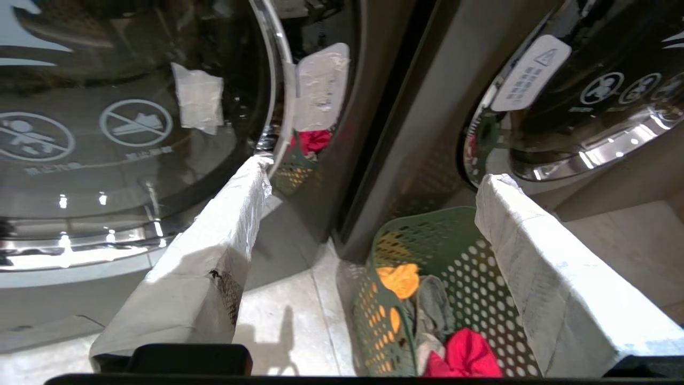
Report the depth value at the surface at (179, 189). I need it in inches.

15.8 inches, roughly.

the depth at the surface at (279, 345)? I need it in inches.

The depth is 29.9 inches.

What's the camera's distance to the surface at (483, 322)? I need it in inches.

Its depth is about 26.5 inches.

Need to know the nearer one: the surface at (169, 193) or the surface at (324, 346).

the surface at (169, 193)

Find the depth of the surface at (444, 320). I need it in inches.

Estimated at 29.3 inches.

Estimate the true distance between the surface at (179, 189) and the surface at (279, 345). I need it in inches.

Straight line: 19.4 inches.

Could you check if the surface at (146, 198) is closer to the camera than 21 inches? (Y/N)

Y

